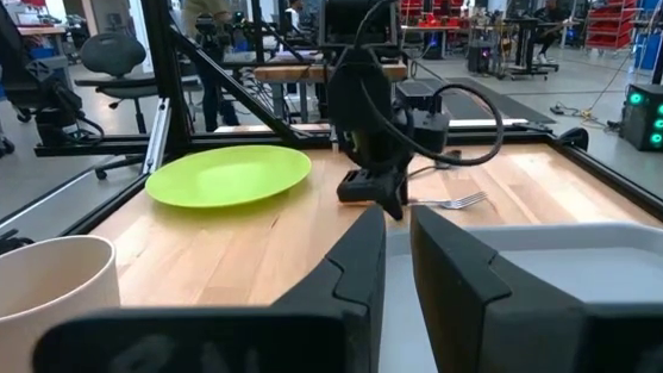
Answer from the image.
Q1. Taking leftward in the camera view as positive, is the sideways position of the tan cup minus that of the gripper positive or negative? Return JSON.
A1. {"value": "positive"}

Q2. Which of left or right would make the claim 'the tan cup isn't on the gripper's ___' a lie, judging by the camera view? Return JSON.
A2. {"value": "left"}

